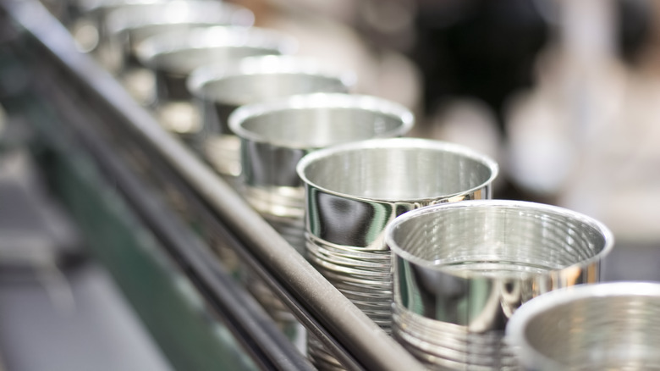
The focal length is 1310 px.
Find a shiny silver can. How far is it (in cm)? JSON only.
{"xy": [375, 202], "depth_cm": 45.3}
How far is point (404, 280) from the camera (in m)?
0.424
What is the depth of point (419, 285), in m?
0.418
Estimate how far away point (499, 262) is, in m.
0.470
